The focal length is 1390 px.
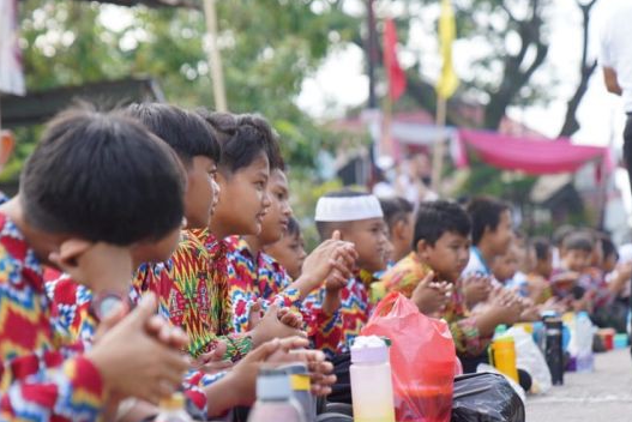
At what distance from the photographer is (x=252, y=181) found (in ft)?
17.9

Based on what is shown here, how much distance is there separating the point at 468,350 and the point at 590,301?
5.85 meters

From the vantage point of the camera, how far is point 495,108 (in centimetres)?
3407

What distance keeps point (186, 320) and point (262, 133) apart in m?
0.96

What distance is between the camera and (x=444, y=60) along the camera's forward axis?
2066 centimetres

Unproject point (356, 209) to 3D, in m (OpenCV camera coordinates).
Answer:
(0.20, -0.01, 6.94)

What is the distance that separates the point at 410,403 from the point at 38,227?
8.31ft

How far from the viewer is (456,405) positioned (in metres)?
5.65

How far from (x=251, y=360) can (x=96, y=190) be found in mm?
861

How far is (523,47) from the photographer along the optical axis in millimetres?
33340

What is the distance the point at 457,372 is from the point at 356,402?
1631mm

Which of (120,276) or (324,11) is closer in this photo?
(120,276)

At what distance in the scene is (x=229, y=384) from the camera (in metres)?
3.87

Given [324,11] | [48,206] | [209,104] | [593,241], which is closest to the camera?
[48,206]

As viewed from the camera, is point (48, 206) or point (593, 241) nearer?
point (48, 206)

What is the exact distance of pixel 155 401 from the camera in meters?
2.94

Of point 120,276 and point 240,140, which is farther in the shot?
point 240,140

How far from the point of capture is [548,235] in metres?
37.7

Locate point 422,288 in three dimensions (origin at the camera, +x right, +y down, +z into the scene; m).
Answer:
(0.48, 0.35, 6.23)

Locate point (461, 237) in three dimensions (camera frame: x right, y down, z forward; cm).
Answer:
(76, 14, 734)

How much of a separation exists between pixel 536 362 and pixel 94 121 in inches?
209

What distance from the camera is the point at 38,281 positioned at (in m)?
3.17

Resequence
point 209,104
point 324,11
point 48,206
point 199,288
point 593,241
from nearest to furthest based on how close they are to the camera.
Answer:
1. point 48,206
2. point 199,288
3. point 593,241
4. point 209,104
5. point 324,11
